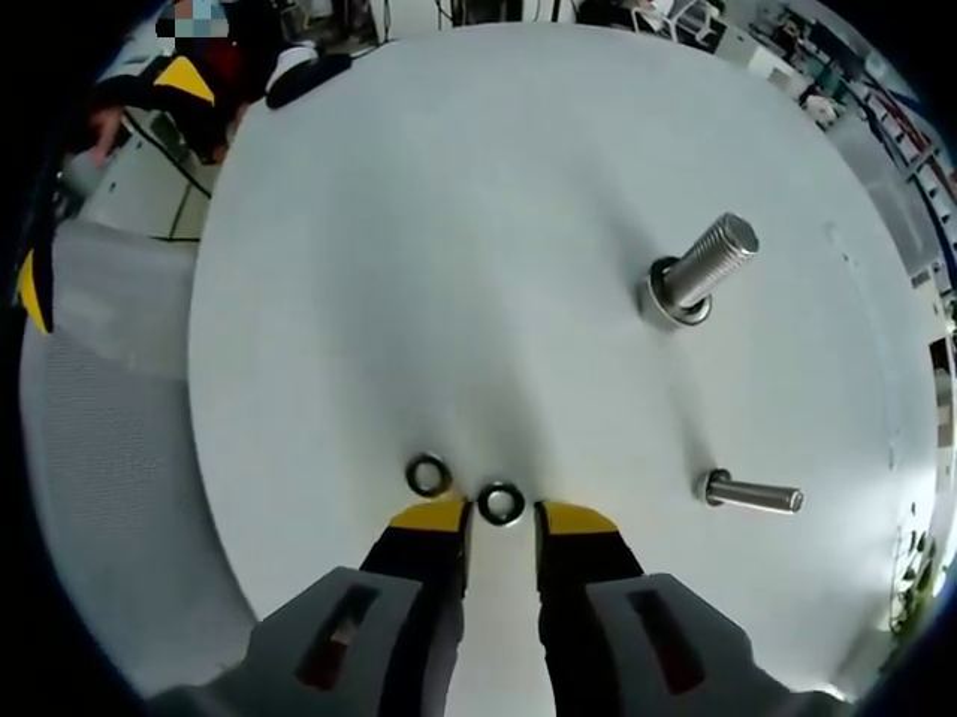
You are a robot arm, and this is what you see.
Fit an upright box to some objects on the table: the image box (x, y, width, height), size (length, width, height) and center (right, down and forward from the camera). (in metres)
- silver metal bolt: [638, 212, 122, 117]; [0.034, 0.028, 0.067]; [0.088, -0.031, 0.106] m

